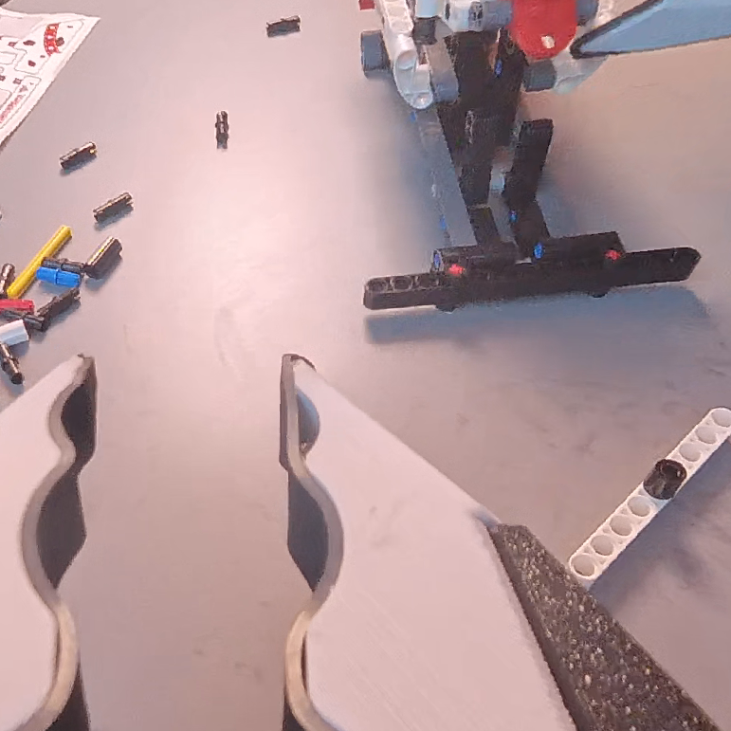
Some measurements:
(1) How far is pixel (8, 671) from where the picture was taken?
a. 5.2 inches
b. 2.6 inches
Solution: b
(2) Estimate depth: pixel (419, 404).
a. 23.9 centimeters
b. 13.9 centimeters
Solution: a
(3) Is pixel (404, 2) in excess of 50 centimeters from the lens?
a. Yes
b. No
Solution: b
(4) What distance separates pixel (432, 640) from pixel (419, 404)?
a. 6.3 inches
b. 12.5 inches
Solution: a
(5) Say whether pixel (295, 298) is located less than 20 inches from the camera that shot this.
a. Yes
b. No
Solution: a
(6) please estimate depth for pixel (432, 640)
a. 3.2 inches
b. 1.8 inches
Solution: a
